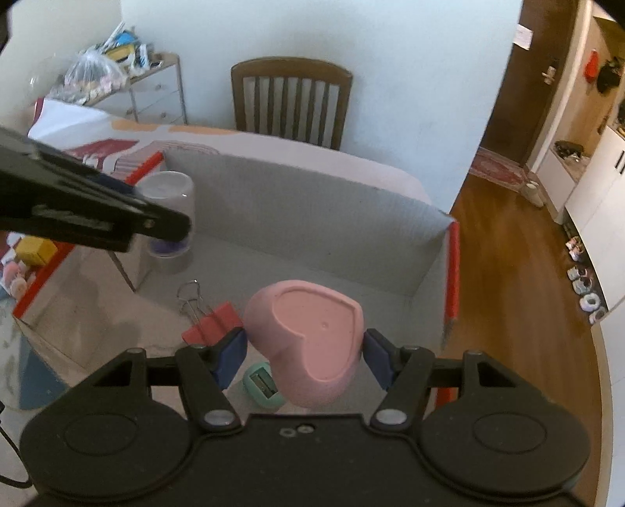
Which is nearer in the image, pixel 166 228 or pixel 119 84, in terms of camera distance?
pixel 166 228

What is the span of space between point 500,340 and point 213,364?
4.570ft

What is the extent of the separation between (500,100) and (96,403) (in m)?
2.87

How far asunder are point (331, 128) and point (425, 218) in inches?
38.43

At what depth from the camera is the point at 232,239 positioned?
31.3cm

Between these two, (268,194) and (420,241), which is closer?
(420,241)

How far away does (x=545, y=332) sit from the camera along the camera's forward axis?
111.0 centimetres

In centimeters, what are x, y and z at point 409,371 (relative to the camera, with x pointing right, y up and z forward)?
(3.1, -3.1, 7.9)

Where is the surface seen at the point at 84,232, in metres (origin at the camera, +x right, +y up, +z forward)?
(-0.081, 0.013, 0.084)

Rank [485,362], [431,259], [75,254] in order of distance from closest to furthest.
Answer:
[485,362]
[75,254]
[431,259]

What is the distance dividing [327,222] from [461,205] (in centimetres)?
178.5

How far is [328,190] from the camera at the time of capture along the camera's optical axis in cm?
23.3

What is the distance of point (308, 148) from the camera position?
0.46 m

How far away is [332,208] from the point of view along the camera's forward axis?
24.4 centimetres

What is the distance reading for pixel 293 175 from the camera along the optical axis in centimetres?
23.4

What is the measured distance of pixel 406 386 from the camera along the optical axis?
70mm

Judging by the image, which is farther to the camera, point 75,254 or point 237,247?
point 237,247

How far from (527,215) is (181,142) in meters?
2.31

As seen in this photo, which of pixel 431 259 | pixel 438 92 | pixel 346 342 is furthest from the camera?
pixel 438 92

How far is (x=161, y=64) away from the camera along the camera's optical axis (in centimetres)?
88.9

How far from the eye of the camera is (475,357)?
8.1cm

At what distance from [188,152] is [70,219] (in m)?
0.19

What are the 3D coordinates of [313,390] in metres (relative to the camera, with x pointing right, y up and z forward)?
(0.003, -0.054, 0.119)
